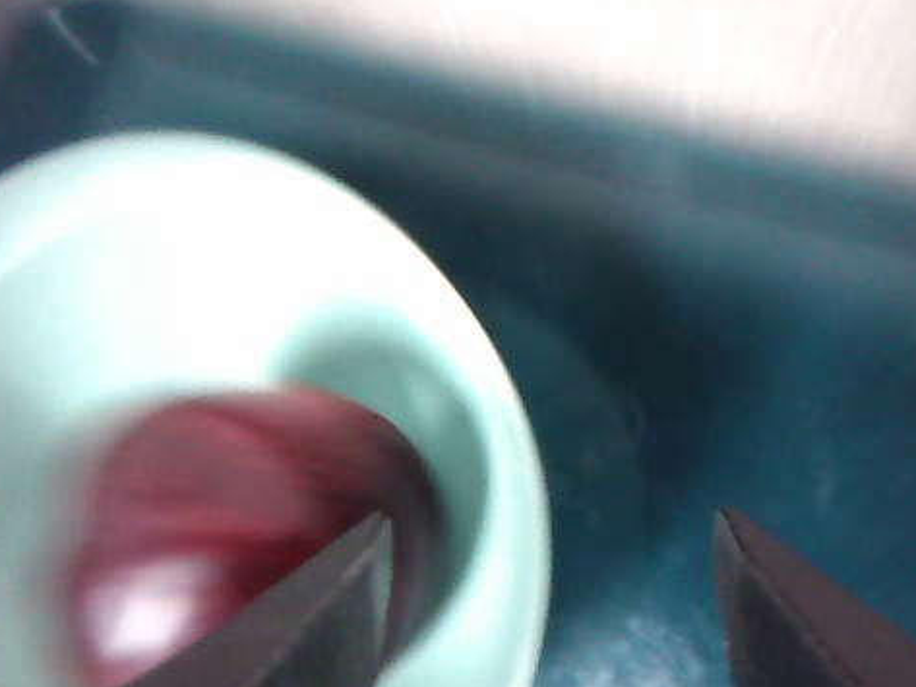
Tell me the along-axis distance from the gripper's tips to the dark tray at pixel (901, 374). Roughly is fine.
=> 49 millimeters
Along the gripper's forward direction, how far do the fingertips have left to the bowl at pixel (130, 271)? Roughly is fine.
=> 64 millimeters
Find the left/right offset of the dark tray relative to the tips of the gripper. Roughly is fine.
=> right by 67 millimeters
Give the horizontal offset in the image from the fingertips to the bowl. Roughly is fine.
=> left by 84 millimeters
